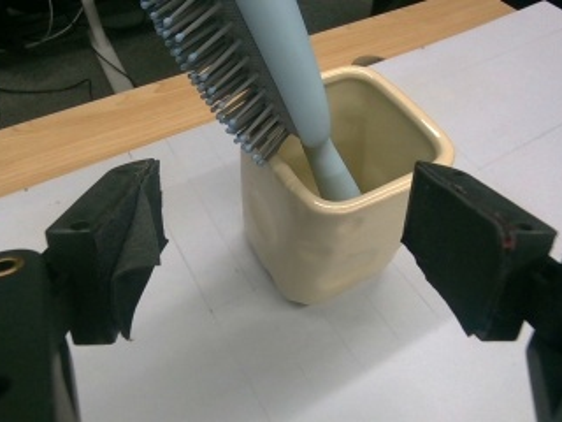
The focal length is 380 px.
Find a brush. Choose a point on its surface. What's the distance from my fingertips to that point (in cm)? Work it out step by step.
Where the fingertips would meet: pixel (282, 194), depth ≈ 10.8 cm
Brush: pixel (237, 44), depth ≈ 11.5 cm
Ahead = object depth - fingertip depth = 11.5 - 10.8 = 0.7 cm
Right of the fingertips ≈ -1.3 cm
Down from the fingertips ≈ -4.6 cm
Total distance = √(ahead² + right² + down²) = √(0.7² + (-1.3)² + (-4.6)²) = 4.8 cm
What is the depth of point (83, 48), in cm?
150.7
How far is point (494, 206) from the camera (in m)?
0.083
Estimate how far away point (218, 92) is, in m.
0.122
